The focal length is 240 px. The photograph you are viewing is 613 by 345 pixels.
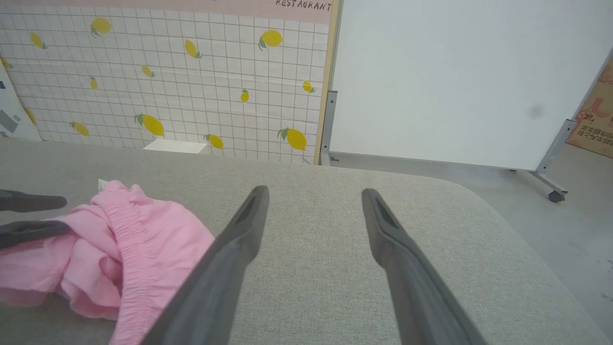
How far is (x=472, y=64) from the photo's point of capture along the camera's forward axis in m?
0.964

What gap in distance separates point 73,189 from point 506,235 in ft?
2.162

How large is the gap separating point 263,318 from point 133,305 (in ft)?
0.350

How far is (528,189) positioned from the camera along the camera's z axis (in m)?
1.180

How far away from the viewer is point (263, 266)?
10.27 inches

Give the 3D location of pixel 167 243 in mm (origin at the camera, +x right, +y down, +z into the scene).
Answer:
(-131, 68, 221)

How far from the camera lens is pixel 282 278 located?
251 mm

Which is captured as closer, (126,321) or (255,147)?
(126,321)

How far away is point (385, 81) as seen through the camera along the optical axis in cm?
101.6

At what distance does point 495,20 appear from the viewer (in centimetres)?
87.7

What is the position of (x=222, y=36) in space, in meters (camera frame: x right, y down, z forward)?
(-0.283, -0.457, 0.791)

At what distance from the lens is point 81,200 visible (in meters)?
0.317

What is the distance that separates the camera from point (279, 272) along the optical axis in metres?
0.257

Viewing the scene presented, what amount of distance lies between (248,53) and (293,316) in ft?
2.722

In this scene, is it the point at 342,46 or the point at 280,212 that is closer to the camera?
the point at 280,212

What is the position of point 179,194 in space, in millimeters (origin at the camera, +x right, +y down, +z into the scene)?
(-188, 34, 349)

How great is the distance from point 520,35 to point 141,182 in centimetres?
134.8

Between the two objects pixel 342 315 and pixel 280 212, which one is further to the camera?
pixel 280 212

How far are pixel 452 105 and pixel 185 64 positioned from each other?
3.673 ft

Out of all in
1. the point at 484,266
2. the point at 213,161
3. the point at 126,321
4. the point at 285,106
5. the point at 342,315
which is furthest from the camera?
the point at 285,106

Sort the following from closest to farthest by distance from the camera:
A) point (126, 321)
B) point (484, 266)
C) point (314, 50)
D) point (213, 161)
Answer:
1. point (126, 321)
2. point (484, 266)
3. point (213, 161)
4. point (314, 50)

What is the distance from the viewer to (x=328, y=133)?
3.686 feet

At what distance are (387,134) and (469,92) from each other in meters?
0.383
